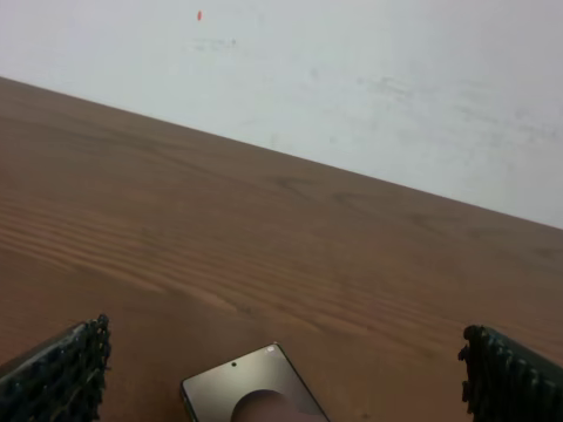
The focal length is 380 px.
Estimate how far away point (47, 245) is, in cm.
32.4
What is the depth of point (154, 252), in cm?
35.0
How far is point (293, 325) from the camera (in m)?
0.321
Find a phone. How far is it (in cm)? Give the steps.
Pixel: (251, 390)
Endpoints: (182, 382), (303, 382)
Apparent size = 303 − 182 = 121 px
Physical size ≈ 8.1 cm
Depth = focal length × physical size ÷ apparent size = 380 × 8.1 ÷ 121 = 25.4 cm
